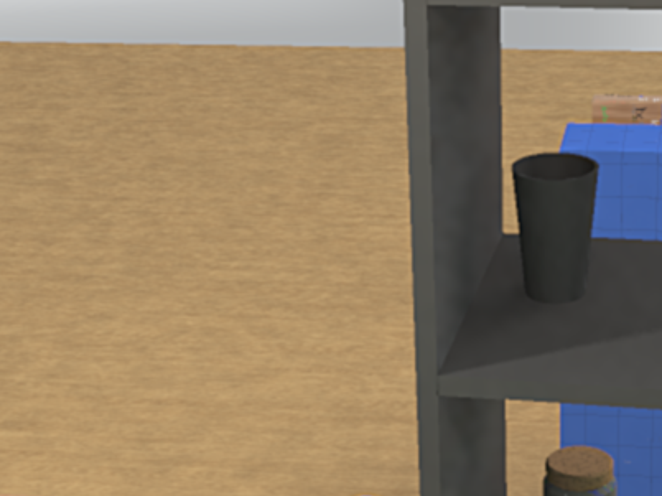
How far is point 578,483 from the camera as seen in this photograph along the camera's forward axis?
156.9 centimetres

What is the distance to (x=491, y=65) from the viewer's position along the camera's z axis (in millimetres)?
1499

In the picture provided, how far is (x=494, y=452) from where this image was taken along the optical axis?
1.609 metres

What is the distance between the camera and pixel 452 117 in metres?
1.353

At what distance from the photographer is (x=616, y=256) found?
1.536 meters
